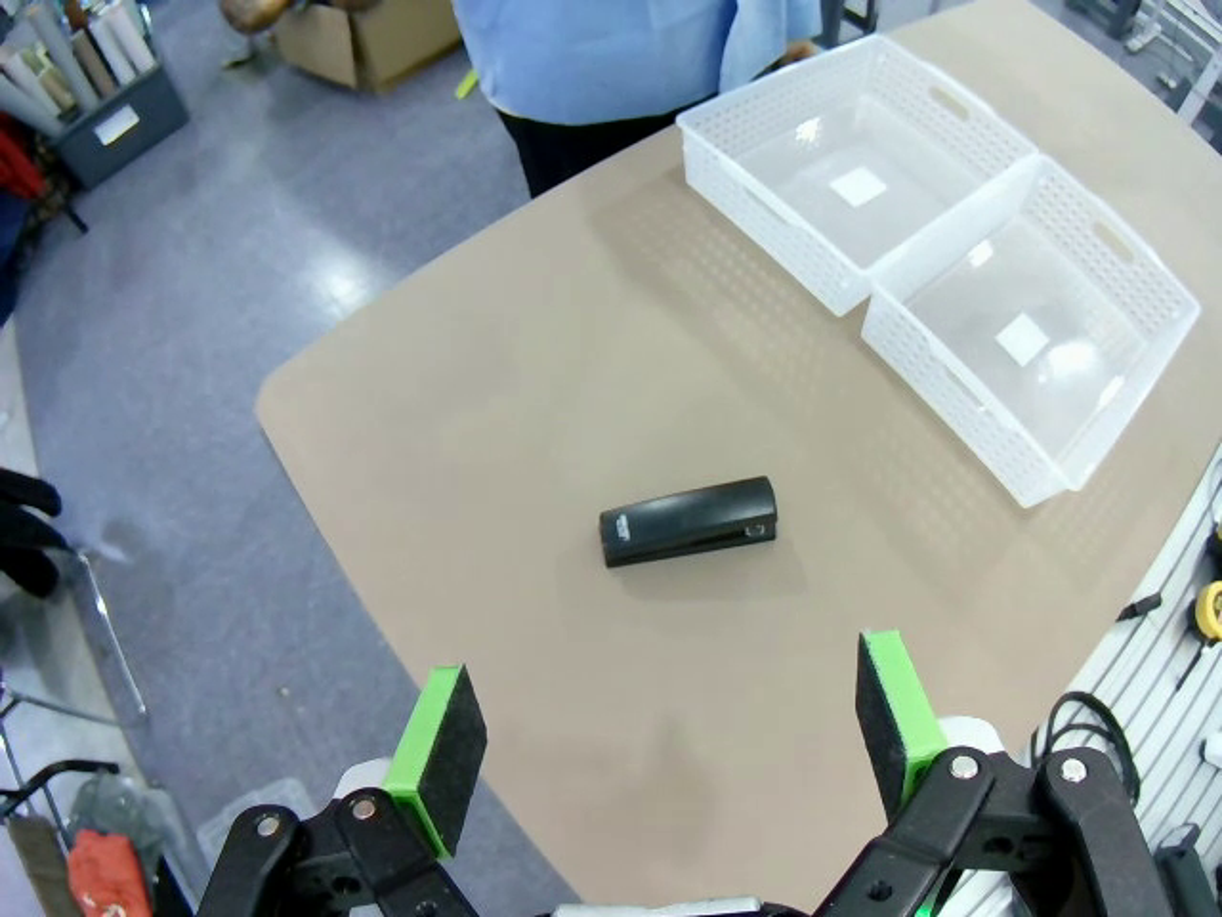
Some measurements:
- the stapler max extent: 11.4cm
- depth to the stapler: 43.4cm
